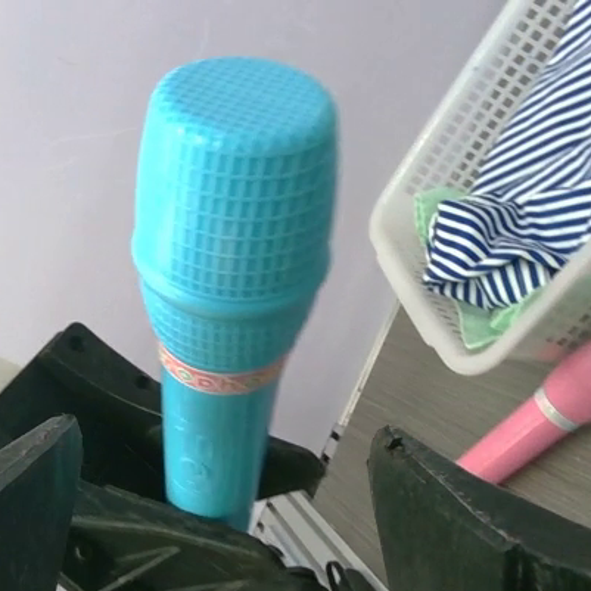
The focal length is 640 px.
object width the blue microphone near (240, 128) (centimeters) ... 3.8
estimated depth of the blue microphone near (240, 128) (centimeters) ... 11.1
